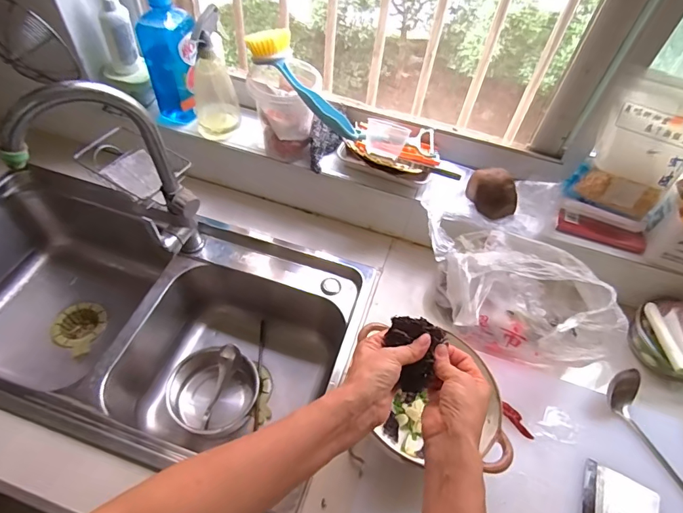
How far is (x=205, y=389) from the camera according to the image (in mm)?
814

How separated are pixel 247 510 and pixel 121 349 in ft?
1.486

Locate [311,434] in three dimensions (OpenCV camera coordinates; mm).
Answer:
(-26, 158, 374)

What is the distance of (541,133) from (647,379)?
48.4 centimetres

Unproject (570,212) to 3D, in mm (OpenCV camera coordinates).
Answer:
(406, -77, 748)

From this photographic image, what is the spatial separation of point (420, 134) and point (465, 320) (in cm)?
35.8

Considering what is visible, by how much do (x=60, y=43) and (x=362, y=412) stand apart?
786mm

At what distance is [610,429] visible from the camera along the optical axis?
613 mm

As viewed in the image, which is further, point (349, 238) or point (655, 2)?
point (349, 238)

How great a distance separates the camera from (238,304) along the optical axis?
0.907m

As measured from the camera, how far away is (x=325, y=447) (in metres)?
0.382

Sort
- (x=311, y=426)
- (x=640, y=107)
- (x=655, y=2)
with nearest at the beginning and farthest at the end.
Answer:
(x=311, y=426)
(x=655, y=2)
(x=640, y=107)

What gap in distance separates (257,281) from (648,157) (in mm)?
736

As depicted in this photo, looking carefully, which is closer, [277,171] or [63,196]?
[277,171]

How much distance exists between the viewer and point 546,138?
2.412 feet

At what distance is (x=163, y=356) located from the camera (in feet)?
2.646

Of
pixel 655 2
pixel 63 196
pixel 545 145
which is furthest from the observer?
pixel 63 196

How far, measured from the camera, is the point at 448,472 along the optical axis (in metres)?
0.382

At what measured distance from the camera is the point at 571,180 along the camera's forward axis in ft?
2.336

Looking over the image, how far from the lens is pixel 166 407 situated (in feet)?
2.520

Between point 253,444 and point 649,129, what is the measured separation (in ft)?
2.299

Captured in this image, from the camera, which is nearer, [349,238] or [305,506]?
[305,506]

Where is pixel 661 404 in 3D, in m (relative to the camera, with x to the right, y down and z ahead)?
(0.565, 0.261, 0.745)
